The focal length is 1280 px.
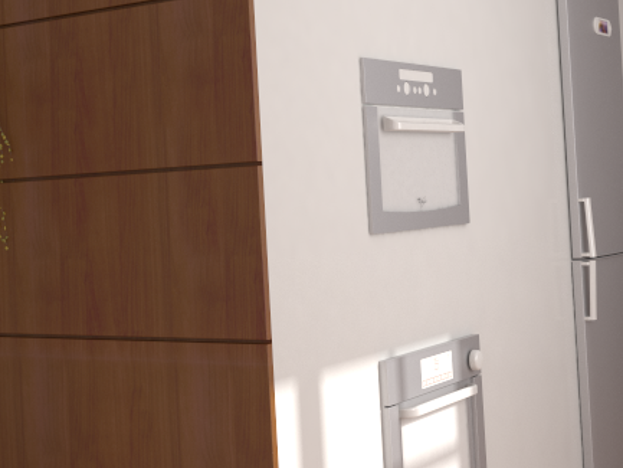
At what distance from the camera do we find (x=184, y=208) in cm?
296

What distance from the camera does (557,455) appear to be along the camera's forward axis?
4.41 meters

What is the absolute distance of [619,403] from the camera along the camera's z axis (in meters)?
4.78

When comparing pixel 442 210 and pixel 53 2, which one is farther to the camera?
pixel 442 210

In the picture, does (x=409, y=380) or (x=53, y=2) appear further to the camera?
(x=409, y=380)

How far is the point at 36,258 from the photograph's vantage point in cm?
321

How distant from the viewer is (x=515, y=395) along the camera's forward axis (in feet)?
13.5

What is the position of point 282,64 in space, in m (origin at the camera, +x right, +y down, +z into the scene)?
(-0.07, -0.40, 2.96)

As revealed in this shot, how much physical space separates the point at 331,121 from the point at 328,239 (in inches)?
11.5

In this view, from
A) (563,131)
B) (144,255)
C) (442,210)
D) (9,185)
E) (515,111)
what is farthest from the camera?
(563,131)

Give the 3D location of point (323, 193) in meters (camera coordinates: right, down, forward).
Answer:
(0.03, -0.10, 3.11)

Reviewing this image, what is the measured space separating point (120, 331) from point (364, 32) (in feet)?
3.28

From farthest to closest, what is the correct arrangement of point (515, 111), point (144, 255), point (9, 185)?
point (515, 111) > point (9, 185) > point (144, 255)

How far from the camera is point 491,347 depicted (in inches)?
156

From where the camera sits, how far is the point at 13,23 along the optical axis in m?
3.22

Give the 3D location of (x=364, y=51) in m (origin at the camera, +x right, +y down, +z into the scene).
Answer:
(0.14, -0.47, 3.32)

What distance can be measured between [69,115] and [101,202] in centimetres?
24

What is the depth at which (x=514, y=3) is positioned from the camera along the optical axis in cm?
423

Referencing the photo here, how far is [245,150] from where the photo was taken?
287 centimetres

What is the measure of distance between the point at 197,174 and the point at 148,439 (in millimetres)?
650

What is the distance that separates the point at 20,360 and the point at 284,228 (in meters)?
0.82

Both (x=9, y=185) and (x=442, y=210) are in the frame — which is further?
(x=442, y=210)

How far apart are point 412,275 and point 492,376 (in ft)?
2.02
